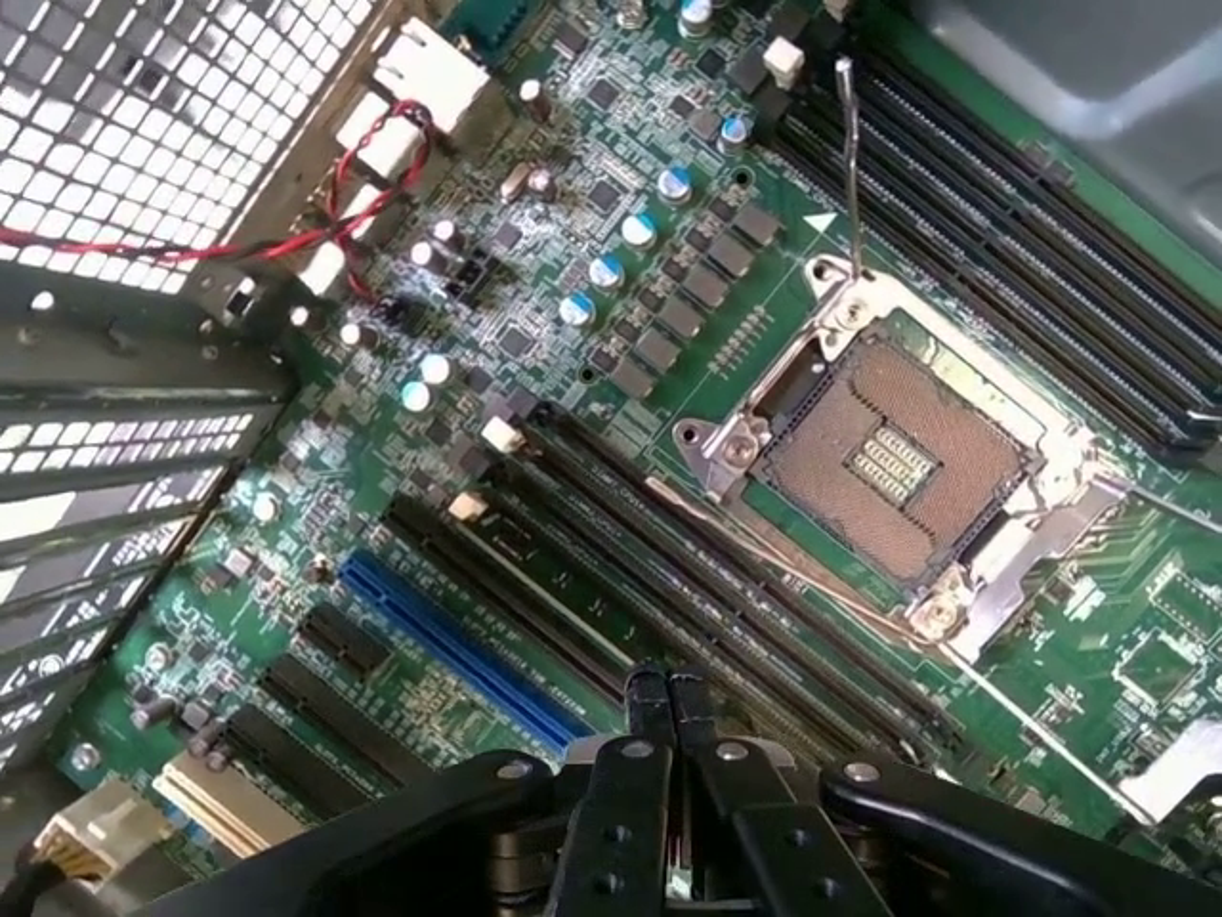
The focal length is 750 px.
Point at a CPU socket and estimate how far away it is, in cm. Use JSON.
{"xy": [898, 447], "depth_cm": 20.1}
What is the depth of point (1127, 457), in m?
0.197
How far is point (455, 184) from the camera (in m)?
0.206
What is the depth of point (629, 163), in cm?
20.2
